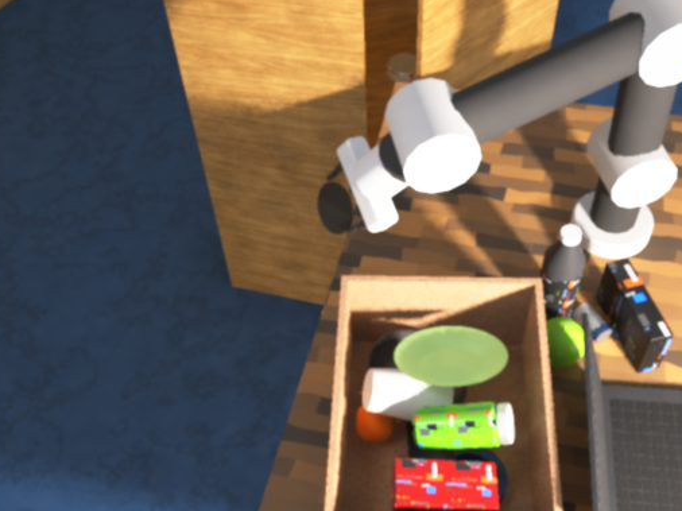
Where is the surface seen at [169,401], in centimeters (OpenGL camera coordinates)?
(-48.6, -41.2, -248.0)

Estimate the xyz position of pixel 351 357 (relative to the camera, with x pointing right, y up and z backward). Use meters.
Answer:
(0.017, -0.170, -1.469)

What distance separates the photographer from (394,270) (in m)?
1.58

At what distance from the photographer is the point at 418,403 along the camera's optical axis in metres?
1.26

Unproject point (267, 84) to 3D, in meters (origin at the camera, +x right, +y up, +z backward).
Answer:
(-0.167, 0.387, -2.043)

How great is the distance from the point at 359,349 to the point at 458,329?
0.20 metres

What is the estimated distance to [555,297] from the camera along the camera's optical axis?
143.5 centimetres

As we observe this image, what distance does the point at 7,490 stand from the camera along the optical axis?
2.33 metres

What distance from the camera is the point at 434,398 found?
126.5cm

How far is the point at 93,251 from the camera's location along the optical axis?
9.331 feet

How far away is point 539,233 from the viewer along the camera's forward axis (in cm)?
162.1

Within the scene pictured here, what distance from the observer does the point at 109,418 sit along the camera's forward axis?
245.2 centimetres

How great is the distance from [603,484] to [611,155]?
54.1 centimetres

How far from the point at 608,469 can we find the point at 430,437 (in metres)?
0.30

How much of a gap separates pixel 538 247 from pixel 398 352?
0.43 m

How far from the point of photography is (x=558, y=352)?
54.88 inches
